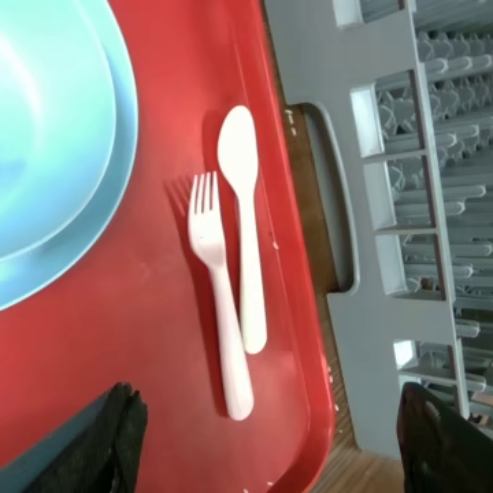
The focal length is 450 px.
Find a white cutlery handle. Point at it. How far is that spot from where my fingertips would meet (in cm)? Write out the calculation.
Where the fingertips would meet: pixel (267, 405), depth ≈ 9.5 cm
White cutlery handle: pixel (233, 358), depth ≈ 27.7 cm
Ahead = object depth − fingertip depth = 27.7 − 9.5 = 18.2 cm
Right of the fingertips ≈ -2.3 cm
Down from the fingertips ≈ 3.5 cm
Total distance = √(ahead² + right² + down²) = √(18.2² + (-2.3)² + 3.5²) = 18.7 cm
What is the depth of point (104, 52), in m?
0.21
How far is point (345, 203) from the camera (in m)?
0.33
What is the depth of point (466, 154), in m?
0.56
